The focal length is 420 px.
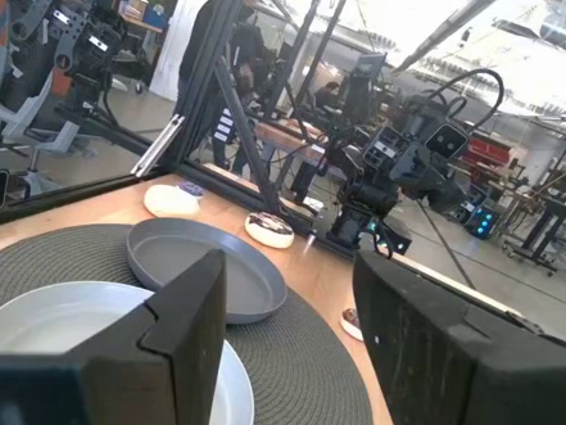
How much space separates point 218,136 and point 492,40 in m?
3.181

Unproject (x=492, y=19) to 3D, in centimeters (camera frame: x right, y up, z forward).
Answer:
(155.0, 143.6, 321.1)

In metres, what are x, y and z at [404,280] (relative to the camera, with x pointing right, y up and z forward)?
(0.025, -0.014, 0.089)

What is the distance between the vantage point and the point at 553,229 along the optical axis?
3.849 meters

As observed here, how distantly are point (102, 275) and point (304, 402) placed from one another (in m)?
0.223

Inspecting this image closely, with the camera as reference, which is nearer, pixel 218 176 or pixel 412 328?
pixel 412 328

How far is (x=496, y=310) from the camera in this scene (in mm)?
788

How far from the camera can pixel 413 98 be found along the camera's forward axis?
625 millimetres

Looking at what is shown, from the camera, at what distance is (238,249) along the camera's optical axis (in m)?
0.564

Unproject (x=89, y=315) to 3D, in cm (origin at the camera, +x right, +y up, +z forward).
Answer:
(-16.0, -8.5, 33.0)

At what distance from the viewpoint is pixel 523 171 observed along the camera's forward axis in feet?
11.867

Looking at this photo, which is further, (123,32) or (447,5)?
(447,5)

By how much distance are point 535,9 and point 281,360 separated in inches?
144.29

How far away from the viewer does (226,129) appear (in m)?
0.804

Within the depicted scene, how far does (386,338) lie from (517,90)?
149.59 inches

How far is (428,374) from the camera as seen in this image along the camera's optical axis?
0.074 m

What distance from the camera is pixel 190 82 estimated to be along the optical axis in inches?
30.24

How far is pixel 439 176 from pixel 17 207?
0.507 metres

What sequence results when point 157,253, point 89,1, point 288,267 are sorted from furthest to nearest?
point 89,1 → point 288,267 → point 157,253

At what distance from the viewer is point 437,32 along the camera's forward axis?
3.152 m

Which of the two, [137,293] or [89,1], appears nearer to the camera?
[137,293]

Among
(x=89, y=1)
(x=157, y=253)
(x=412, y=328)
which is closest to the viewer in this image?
(x=412, y=328)

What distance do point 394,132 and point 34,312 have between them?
47.7 cm
